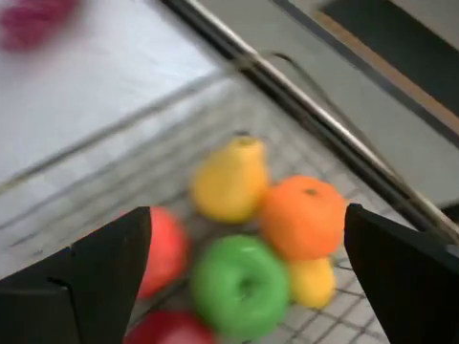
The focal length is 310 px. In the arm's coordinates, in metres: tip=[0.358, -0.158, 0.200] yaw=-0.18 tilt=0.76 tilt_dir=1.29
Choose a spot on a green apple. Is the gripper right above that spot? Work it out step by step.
Green apple: at (238, 280)
Spot straight below the gripper: (221, 266)
Error right in the image ≈ 0.013 m
Error up in the image ≈ -0.010 m
Image right, in the arm's axes = (cos(yaw), sin(yaw)) = (cos(-0.18), sin(-0.18)) = (0.984, -0.179)
Image up, in the arm's axes = (-sin(yaw), cos(yaw)) = (0.179, 0.984)
Move = error right × image right + error up × image up = 0.013 × (0.984, -0.179) + (-0.010) × (0.179, 0.984) = (0.011, -0.012) m
Target = tip + move = (0.358, -0.158) + (0.011, -0.012) = (0.369, -0.170) m
Distance to move = √(0.011² + (-0.012)²) = 0.016 m
Lined up (within 0.02 m)? 0.016 < 0.02, so yes
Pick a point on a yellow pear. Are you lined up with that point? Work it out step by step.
Yellow pear: at (231, 179)
Spot straight below the gripper: (221, 266)
Error right in the image ≈ 0.008 m
Error up in the image ≈ 0.069 m
Image right, in the arm's axes = (cos(yaw), sin(yaw)) = (cos(-0.18), sin(-0.18)) = (0.984, -0.179)
Image up, in the arm's axes = (-sin(yaw), cos(yaw)) = (0.179, 0.984)
Move = error right × image right + error up × image up = 0.008 × (0.984, -0.179) + 0.069 × (0.179, 0.984) = (0.020, 0.066) m
Target = tip + move = (0.358, -0.158) + (0.020, 0.066) = (0.378, -0.092) m
Distance to move = √(0.020² + 0.066²) = 0.069 m
Lined up (within 0.02 m)? 0.069 ≥ 0.02, so no
